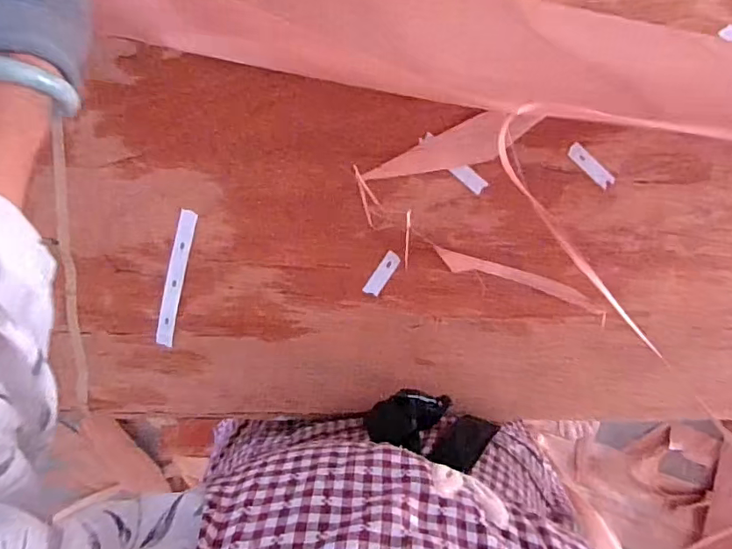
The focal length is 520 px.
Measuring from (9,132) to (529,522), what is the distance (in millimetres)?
363

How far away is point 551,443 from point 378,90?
3.962ft

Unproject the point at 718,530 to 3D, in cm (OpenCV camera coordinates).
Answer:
(98.2, 71.2, 140.4)

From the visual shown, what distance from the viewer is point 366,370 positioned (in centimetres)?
46.1

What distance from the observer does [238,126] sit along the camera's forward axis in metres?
0.433

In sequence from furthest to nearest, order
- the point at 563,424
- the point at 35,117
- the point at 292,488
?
the point at 563,424 > the point at 35,117 > the point at 292,488

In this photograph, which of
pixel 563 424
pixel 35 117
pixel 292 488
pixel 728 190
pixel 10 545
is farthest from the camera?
pixel 563 424

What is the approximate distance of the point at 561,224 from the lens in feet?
1.478

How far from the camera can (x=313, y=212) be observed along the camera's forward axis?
0.445 m

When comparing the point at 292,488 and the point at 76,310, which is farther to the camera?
the point at 76,310

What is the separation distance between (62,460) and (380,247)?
3.665 feet

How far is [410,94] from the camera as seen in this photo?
422 millimetres

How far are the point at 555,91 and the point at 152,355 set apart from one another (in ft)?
1.354

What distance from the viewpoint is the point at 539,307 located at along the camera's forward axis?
453mm

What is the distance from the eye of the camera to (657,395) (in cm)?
47.7

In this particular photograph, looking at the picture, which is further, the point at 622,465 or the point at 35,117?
the point at 622,465

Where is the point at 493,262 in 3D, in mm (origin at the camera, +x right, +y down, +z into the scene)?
(112, -10, 451)

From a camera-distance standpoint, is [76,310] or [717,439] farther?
[717,439]

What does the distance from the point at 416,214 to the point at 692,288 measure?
258 millimetres

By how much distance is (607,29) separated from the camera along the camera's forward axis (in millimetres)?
411

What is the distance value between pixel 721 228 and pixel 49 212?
0.574m

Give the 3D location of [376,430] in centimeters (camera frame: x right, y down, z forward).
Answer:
(0.8, 11.9, 39.3)

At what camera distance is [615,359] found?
46.5 cm
